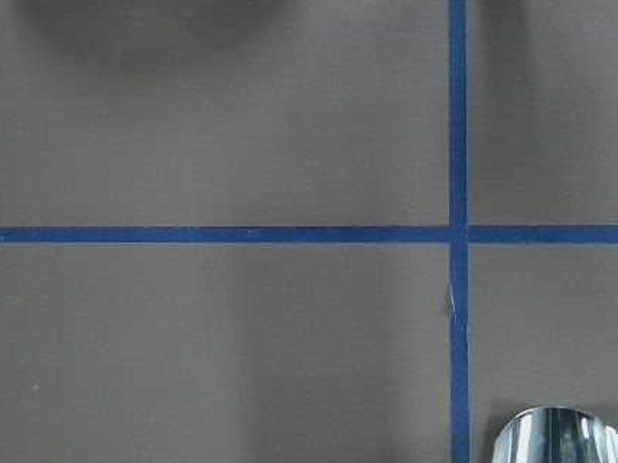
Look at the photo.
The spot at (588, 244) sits 36.7cm from the camera.
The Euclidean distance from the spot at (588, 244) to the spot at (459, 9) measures 15.4cm.
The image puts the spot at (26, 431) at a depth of 42.4cm.
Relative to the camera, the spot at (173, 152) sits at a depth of 41.5cm.
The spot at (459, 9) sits 38.6cm from the camera.
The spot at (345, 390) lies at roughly 38.8cm from the camera.
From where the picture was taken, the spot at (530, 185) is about 37.4cm away.
